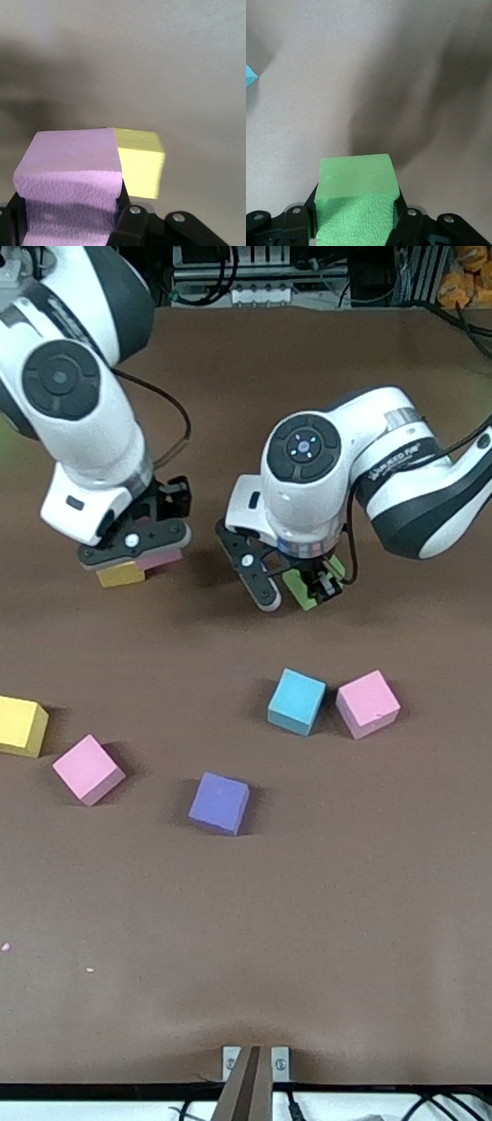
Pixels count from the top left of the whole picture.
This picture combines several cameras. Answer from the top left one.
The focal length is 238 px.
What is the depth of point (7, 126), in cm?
33.2
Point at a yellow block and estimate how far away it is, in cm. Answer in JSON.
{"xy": [140, 164], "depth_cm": 26.1}
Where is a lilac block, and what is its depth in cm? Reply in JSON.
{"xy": [68, 186], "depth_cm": 12.5}
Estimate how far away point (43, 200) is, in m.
0.127
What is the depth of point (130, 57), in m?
0.289
